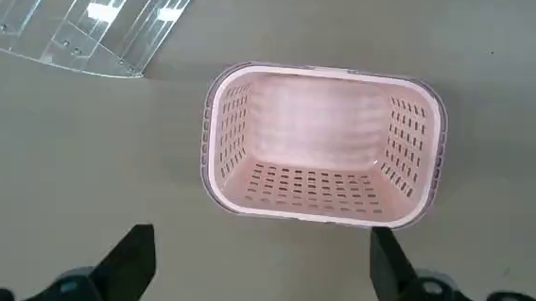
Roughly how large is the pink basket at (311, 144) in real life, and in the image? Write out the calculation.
Actual size ≈ 29.8 cm
Opposite edges: (203, 132), (441, 156)
Apparent size = sqrt((441 - 203)^2 + (156 - 132)^2) = 239 px
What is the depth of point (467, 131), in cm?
62.0
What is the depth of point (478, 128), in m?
0.619
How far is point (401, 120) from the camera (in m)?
0.554
